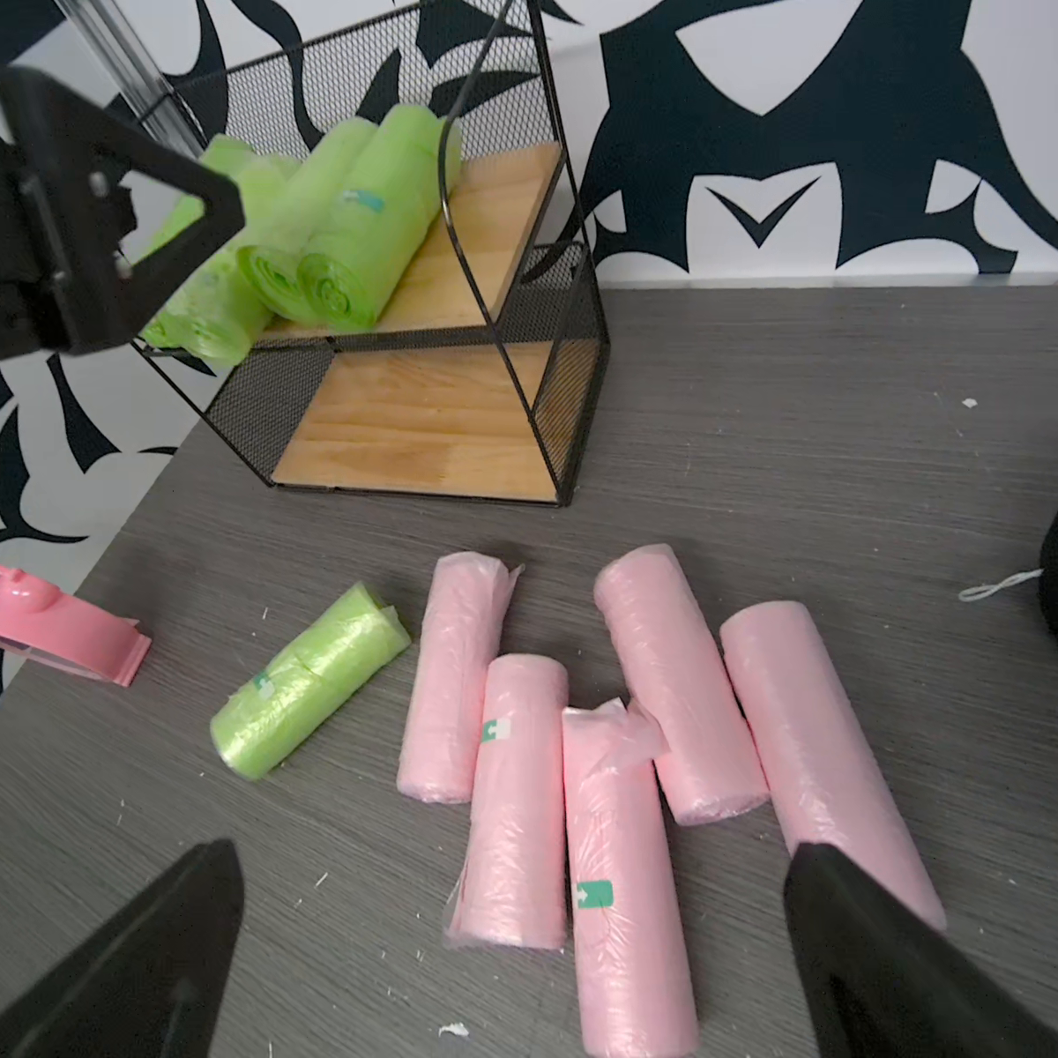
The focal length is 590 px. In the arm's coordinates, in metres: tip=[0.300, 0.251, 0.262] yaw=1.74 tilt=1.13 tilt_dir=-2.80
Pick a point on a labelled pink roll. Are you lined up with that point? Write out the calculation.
Labelled pink roll: at (833, 802)
Where the gripper would land if lowered vertically: (700, 959)
Offset right in the picture ≈ 0.070 m
Offset up in the picture ≈ 0.051 m
Picture right, in the arm's axes = (cos(yaw), sin(yaw)) = (cos(1.74), sin(1.74)) = (-0.168, 0.986)
Picture up, in the arm's axes = (-sin(yaw), cos(yaw)) = (-0.986, -0.168)
Move = offset right × picture right + offset up × picture up = 0.070 × (-0.168, 0.986) + 0.051 × (-0.986, -0.168) = (-0.062, 0.060) m
Target = tip + move = (0.300, 0.251) + (-0.062, 0.060) = (0.238, 0.311) m
Length of the move = √((-0.062)² + 0.060²) = 0.086 m
Lined up (within 0.02 m)? 0.086 ≥ 0.02, so no
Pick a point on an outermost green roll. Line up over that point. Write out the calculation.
Outermost green roll: at (275, 711)
Where the gripper would land if lowered vertically: (700, 959)
Offset right in the picture ≈ -0.243 m
Offset up in the picture ≈ 0.124 m
Picture right, in the arm's axes = (cos(yaw), sin(yaw)) = (cos(1.74), sin(1.74)) = (-0.168, 0.986)
Picture up, in the arm's axes = (-sin(yaw), cos(yaw)) = (-0.986, -0.168)
Move = offset right × picture right + offset up × picture up = -0.243 × (-0.168, 0.986) + 0.124 × (-0.986, -0.168) = (-0.081, -0.260) m
Target = tip + move = (0.300, 0.251) + (-0.081, -0.260) = (0.219, -0.009) m
Length of the move = √((-0.081)² + (-0.260)²) = 0.272 m
Lined up already (within 0.02 m)? 0.272 ≥ 0.02, so no
